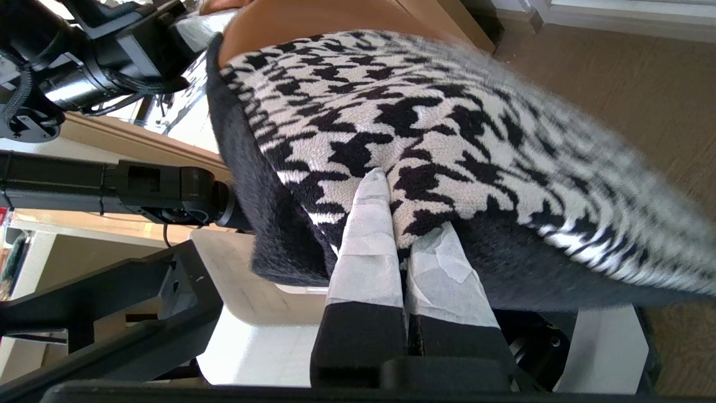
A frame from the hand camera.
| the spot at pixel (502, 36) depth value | 0.997 meters |
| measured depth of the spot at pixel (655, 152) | 0.712 meters |
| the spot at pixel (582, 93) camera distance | 0.827 meters |
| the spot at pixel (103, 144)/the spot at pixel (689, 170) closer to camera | the spot at pixel (689, 170) |
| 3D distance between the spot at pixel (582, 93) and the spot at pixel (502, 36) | 0.294 meters |
